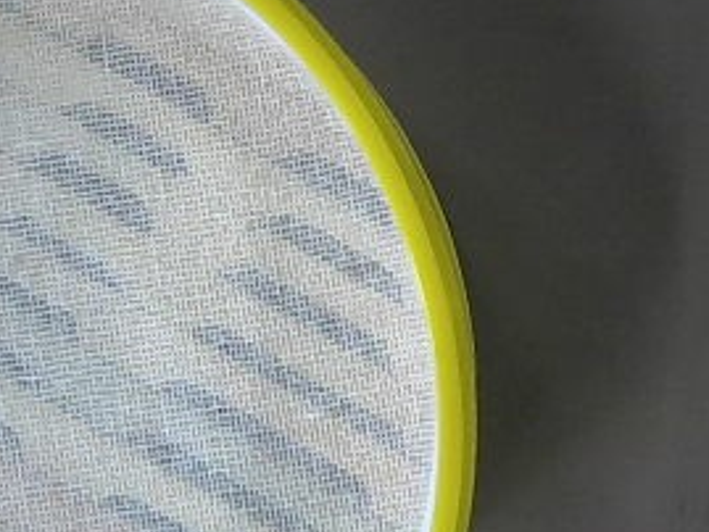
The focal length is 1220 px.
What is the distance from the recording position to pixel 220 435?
0.26 meters

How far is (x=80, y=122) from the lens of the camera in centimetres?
25.7

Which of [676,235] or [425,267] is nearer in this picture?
[425,267]

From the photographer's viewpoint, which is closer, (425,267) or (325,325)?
(425,267)

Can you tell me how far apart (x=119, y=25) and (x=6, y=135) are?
0.03m

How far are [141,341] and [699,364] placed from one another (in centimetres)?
16.1

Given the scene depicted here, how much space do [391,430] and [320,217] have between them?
0.151 ft

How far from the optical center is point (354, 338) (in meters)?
0.25

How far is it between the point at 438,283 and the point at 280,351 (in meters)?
0.05

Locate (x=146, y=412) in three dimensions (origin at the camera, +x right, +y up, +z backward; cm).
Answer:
(-4.4, -3.1, -25.9)

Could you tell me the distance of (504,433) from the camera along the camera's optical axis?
0.34 metres

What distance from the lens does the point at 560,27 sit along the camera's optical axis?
0.34m

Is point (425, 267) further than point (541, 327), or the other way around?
point (541, 327)

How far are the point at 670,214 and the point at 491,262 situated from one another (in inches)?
2.02

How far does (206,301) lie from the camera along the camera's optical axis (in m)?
0.26

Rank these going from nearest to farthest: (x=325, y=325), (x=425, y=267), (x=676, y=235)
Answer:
(x=425, y=267) → (x=325, y=325) → (x=676, y=235)

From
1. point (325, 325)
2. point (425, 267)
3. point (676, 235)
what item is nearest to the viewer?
point (425, 267)

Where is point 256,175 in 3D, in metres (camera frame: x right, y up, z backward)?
(-0.020, 0.019, -0.252)

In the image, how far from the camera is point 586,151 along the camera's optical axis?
337 mm

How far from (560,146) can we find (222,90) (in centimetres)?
12.2

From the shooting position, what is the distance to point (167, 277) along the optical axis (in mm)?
258

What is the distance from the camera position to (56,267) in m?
0.26

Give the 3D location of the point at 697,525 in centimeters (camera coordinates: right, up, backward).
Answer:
(9.5, -7.2, -33.7)
